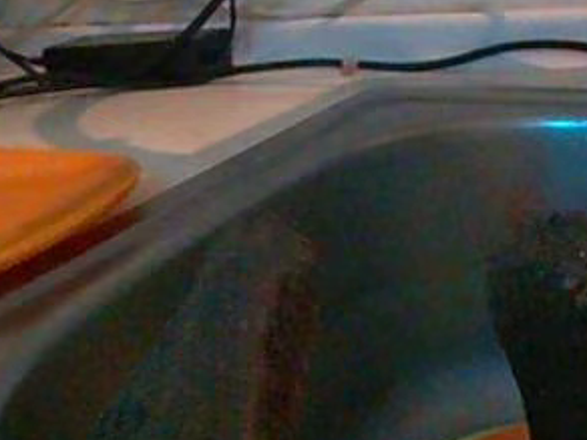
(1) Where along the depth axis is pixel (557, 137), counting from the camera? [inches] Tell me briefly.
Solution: Looking through the camera, pixel (557, 137) is about 15.7in away.
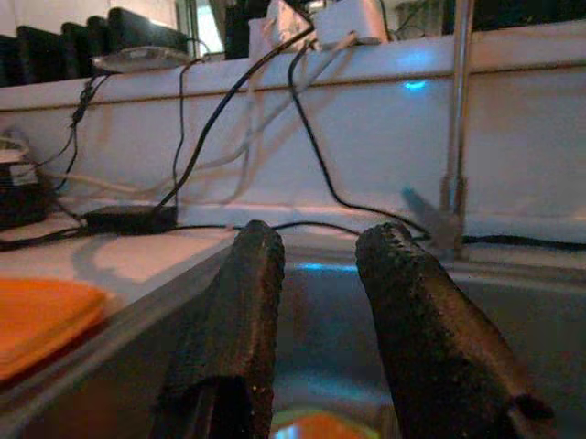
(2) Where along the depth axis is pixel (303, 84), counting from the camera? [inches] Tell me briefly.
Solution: Looking through the camera, pixel (303, 84) is about 17.1in away.
